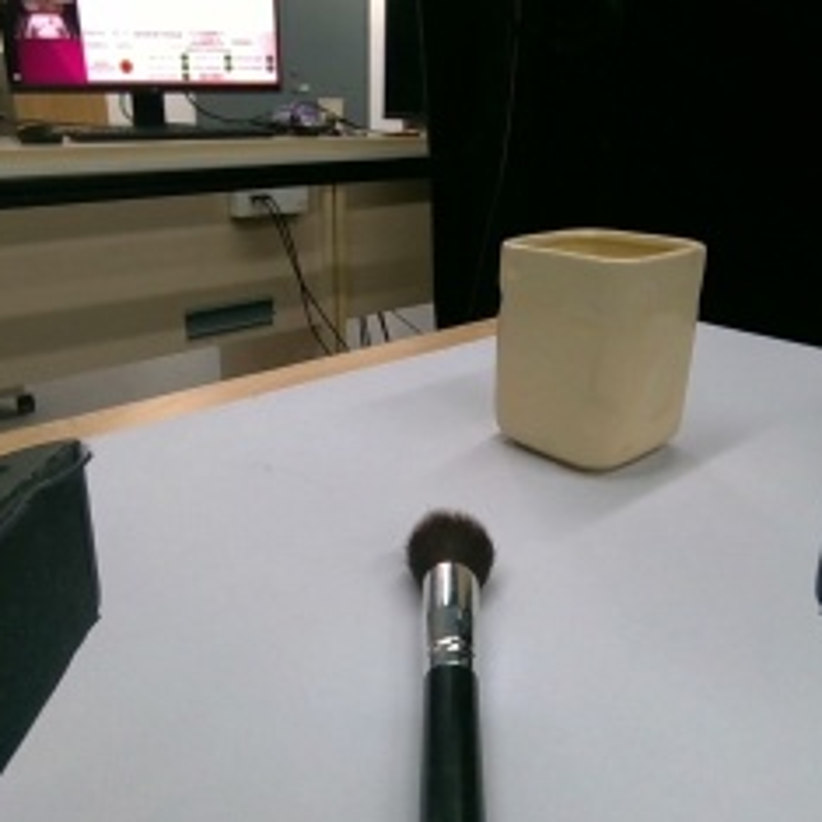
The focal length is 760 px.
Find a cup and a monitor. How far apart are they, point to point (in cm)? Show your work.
Cup: at (599, 316), depth ≈ 35.2 cm
Monitor: at (141, 47), depth ≈ 166.3 cm
Gap across the image ≈ 99.1 cm
Depth gap = 166.3 − 35.2 = 131.1 cm
Straight-line distance = √(gap across the image² + depth gap²) = √(99.1² + 131.1²) = 164.3 cm
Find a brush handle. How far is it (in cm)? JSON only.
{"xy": [452, 743], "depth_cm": 20.2}
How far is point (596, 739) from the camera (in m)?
0.221
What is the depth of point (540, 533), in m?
0.332
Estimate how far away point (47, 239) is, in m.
1.362
